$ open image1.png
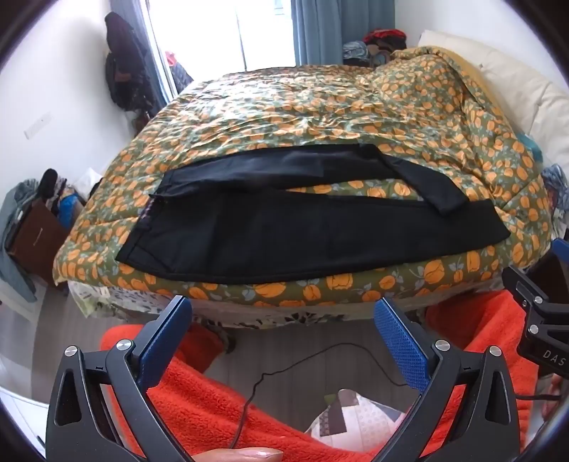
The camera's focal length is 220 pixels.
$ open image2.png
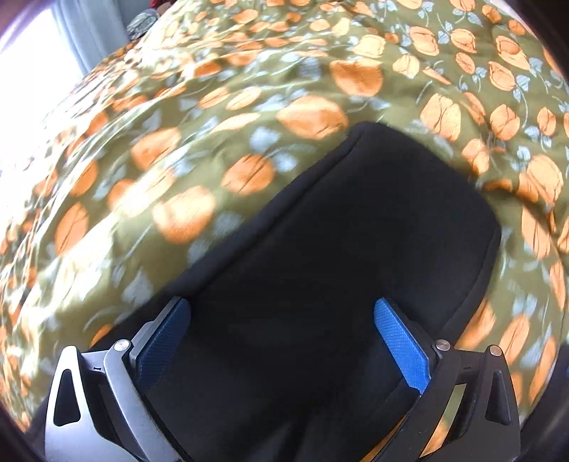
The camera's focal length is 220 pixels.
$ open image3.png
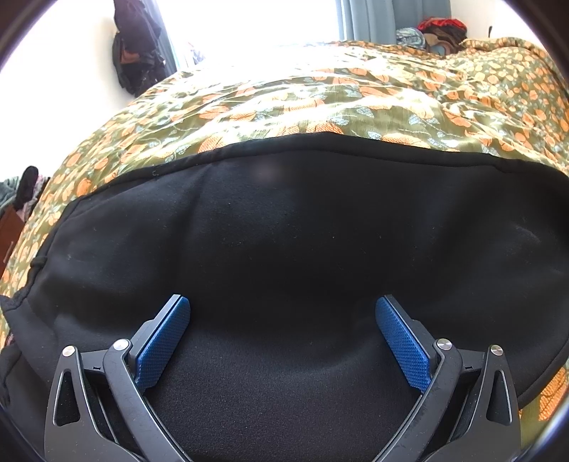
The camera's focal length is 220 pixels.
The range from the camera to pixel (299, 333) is 0.099 metres.
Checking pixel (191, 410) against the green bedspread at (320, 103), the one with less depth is pixel (191, 410).
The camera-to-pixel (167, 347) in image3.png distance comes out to 0.081 metres.
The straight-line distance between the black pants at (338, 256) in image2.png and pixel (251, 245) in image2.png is 0.039 metres.
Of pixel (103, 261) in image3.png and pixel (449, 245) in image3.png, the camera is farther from pixel (103, 261) in image3.png.
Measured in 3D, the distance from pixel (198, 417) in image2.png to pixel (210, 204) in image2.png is 0.103 metres.
